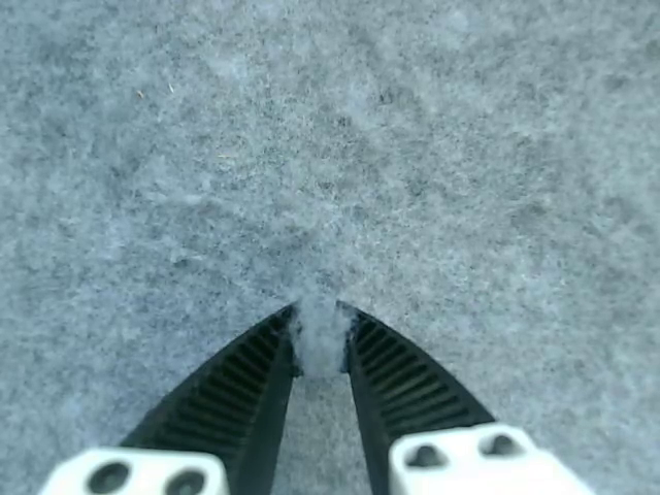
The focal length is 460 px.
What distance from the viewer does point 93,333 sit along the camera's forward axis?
13.5 cm

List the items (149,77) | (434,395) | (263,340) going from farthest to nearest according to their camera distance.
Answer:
1. (149,77)
2. (263,340)
3. (434,395)

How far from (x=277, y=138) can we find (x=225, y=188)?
21 millimetres

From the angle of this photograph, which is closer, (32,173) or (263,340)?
(263,340)

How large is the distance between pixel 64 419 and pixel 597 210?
162 millimetres

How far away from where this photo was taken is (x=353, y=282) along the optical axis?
0.132 m

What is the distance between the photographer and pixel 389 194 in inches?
5.19

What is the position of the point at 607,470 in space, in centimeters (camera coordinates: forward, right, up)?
(12.6, 7.5, -6.0)

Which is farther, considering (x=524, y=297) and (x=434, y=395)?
(x=524, y=297)

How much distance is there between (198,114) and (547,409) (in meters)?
0.128

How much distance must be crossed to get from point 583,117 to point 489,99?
26 mm

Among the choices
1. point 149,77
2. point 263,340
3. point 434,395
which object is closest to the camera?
point 434,395

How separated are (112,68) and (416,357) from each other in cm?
11.8

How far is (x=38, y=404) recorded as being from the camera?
13.6cm

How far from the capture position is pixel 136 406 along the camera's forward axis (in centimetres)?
13.4

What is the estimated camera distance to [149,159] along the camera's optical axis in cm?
13.6

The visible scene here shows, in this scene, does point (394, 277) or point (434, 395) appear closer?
point (434, 395)

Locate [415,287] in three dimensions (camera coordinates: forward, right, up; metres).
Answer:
(0.131, 0.024, -0.011)

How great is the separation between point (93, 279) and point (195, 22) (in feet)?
0.264

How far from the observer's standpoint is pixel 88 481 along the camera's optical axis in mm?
68

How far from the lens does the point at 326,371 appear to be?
131 millimetres

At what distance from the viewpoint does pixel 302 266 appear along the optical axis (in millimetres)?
132

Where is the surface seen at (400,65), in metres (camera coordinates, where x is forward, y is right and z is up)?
(0.132, 0.020, 0.051)
